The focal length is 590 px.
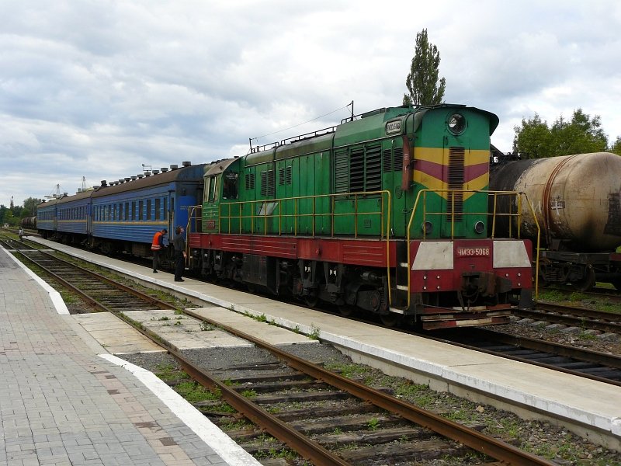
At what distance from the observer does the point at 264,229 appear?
1483cm

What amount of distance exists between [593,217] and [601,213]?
8.5 inches

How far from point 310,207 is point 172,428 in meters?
8.31

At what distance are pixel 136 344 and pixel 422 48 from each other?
150 ft

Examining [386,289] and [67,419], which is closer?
[67,419]

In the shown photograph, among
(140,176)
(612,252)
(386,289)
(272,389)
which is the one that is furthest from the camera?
(140,176)

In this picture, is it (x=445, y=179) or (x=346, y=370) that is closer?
(x=346, y=370)

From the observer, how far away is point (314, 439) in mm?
5227

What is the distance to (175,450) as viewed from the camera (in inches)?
179

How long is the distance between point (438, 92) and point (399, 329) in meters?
41.6

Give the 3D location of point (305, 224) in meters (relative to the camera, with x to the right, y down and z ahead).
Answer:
(-0.11, -0.18, 13.06)

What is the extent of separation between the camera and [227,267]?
663 inches

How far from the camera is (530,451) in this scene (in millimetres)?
4918

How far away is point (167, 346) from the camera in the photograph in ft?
30.0

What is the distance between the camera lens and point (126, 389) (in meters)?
6.36

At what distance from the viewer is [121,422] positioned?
5227 millimetres

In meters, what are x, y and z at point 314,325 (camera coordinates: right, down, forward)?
(0.07, 1.57, 10.15)

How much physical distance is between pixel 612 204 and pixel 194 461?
1390cm

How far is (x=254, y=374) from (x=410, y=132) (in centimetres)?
488

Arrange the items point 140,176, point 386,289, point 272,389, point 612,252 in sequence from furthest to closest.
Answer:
1. point 140,176
2. point 612,252
3. point 386,289
4. point 272,389

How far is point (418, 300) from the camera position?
360 inches

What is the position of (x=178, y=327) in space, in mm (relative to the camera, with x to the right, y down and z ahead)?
(-2356, 1679, 10586)

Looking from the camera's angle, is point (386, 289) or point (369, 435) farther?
point (386, 289)
